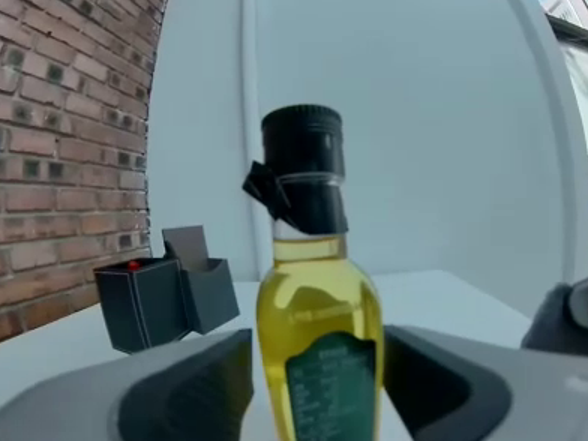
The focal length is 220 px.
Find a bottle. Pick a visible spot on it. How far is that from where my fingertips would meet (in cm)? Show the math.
Where the fingertips would meet: at (323, 321), depth: about 11.0 cm
Bottle: at (317, 311), depth: about 7.3 cm
Ahead = object depth - fingertip depth = 7.3 - 11.0 = -3.7 cm
Right of the fingertips: about -0.5 cm
Down from the fingertips: about -2.2 cm
Distance = sqrt(ahead^2 + right^2 + down^2) = sqrt((-3.7)^2 + (-0.5)^2 + (-2.2)^2) = 4.3 cm
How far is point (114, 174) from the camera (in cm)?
51.5
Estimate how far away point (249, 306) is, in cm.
39.8
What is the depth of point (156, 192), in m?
0.627
